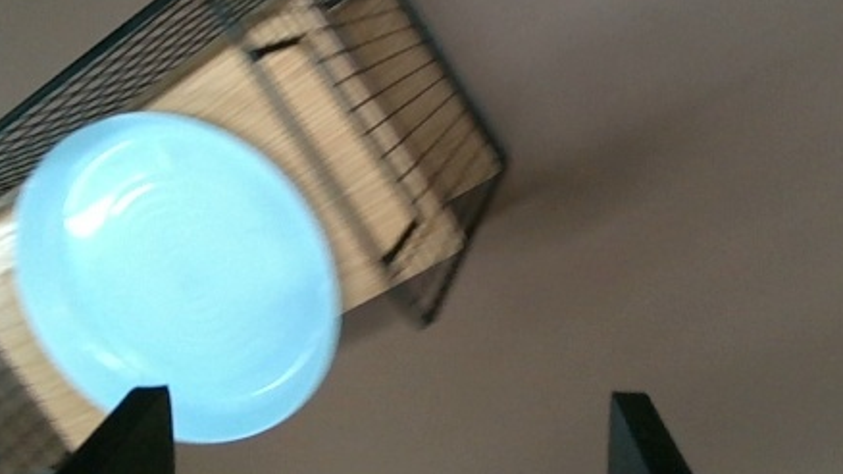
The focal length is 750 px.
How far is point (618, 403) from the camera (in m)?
0.140
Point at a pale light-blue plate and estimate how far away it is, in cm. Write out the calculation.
Pixel: (176, 266)
Edge pixels: (51, 151), (302, 403)
Span in the image = sqrt((302 - 51)**2 + (403 - 151)**2) = 356 px
Physical span ~ 17.3 cm
Depth = focal length * physical span / span in the image = 750 * 17.3 / 356 = 36.4 cm
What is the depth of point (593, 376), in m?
0.546
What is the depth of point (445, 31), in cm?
50.6
